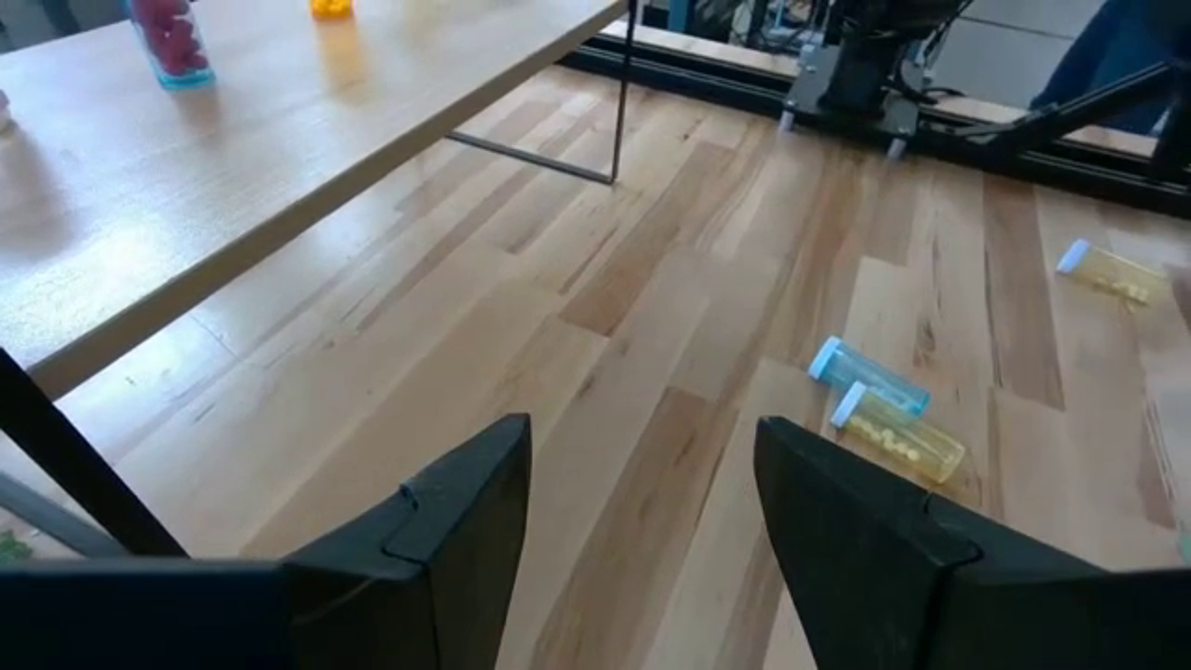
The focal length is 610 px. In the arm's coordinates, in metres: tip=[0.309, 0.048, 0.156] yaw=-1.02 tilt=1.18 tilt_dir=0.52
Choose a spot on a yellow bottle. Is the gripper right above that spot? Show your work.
Yellow bottle: at (896, 430)
Where the gripper would land: below the picture
Offset right in the picture ~ 0.160 m
Offset up in the picture ~ 0.139 m
Picture right, in the arm's axes = (cos(yaw), sin(yaw)) = (cos(-1.02), sin(-1.02)) = (0.523, -0.852)
Picture up, in the arm's axes = (-sin(yaw), cos(yaw)) = (0.852, 0.523)
Move = offset right * picture right + offset up * picture up = 0.160 * (0.523, -0.852) + 0.139 * (0.852, 0.523) = (0.202, -0.064) m
Goal = tip + move = (0.309, 0.048) + (0.202, -0.064) = (0.511, -0.016) m
Length of the move = sqrt(0.202**2 + (-0.064)**2) = 0.212 m
Lined up (within 0.02 m)? 0.212 >= 0.02, so no
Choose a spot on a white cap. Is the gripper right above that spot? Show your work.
White cap: at (832, 343)
Where the gripper would land: below the picture
Offset right in the picture ~ 0.134 m
Offset up in the picture ~ 0.190 m
Picture right, in the arm's axes = (cos(yaw), sin(yaw)) = (cos(-1.02), sin(-1.02)) = (0.523, -0.852)
Picture up, in the arm's axes = (-sin(yaw), cos(yaw)) = (0.852, 0.523)
Move = offset right * picture right + offset up * picture up = 0.134 * (0.523, -0.852) + 0.190 * (0.852, 0.523) = (0.232, -0.015) m
Goal = tip + move = (0.309, 0.048) + (0.232, -0.015) = (0.541, 0.033) m
Length of the move = sqrt(0.232**2 + (-0.015)**2) = 0.232 m
Lined up (within 0.02 m)? 0.232 >= 0.02, so no
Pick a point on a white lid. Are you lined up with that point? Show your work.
White lid: at (842, 415)
Where the gripper would land: below the picture
Offset right in the picture ~ 0.128 m
Offset up in the picture ~ 0.142 m
Picture right, in the arm's axes = (cos(yaw), sin(yaw)) = (cos(-1.02), sin(-1.02)) = (0.523, -0.852)
Picture up, in the arm's axes = (-sin(yaw), cos(yaw)) = (0.852, 0.523)
Move = offset right * picture right + offset up * picture up = 0.128 * (0.523, -0.852) + 0.142 * (0.852, 0.523) = (0.188, -0.035) m
Goal = tip + move = (0.309, 0.048) + (0.188, -0.035) = (0.497, 0.013) m
Length of the move = sqrt(0.188**2 + (-0.035)**2) = 0.191 m
Lined up (within 0.02 m)? 0.191 >= 0.02, so no
